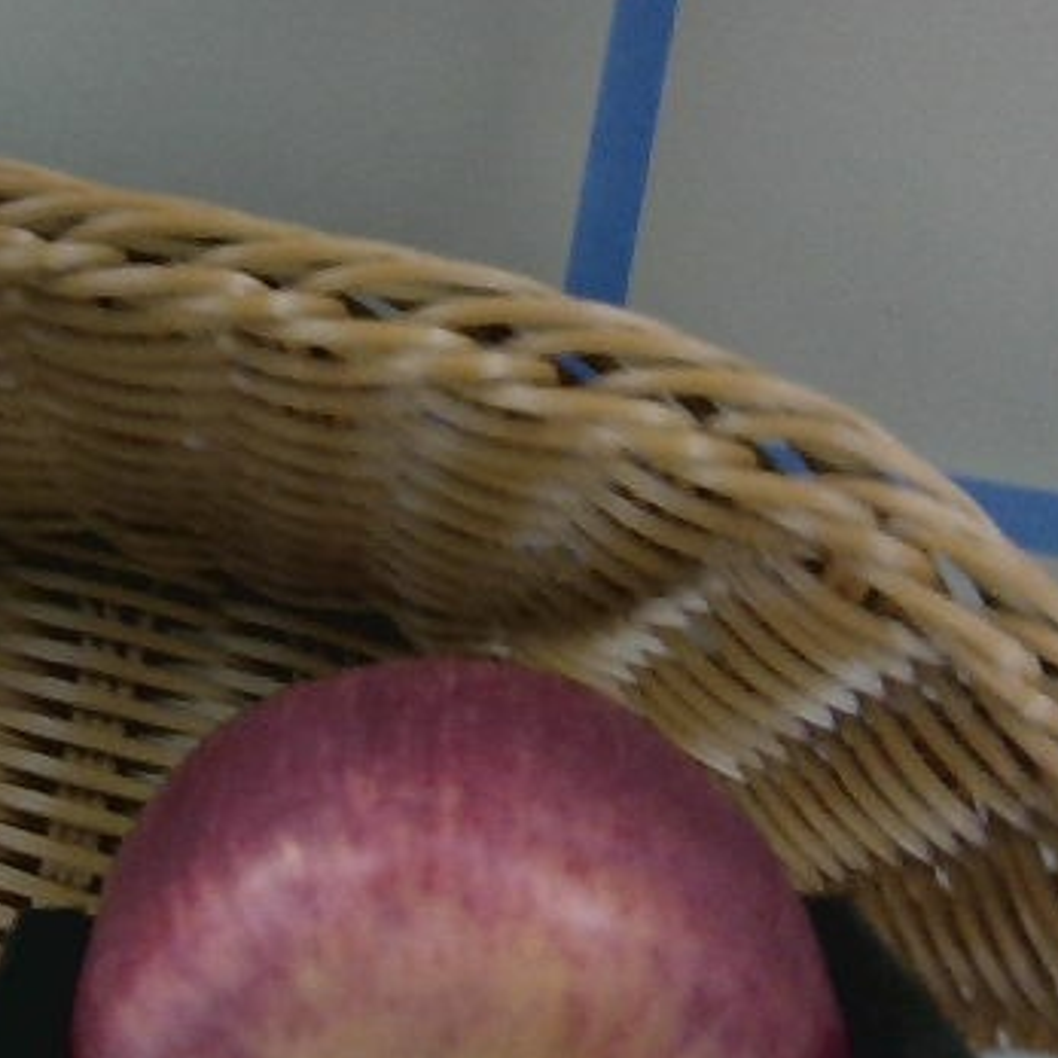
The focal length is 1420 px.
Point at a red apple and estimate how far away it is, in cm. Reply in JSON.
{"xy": [434, 925], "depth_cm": 12.3}
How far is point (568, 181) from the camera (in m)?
0.23
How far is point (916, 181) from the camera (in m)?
0.22
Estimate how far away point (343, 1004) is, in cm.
12.2
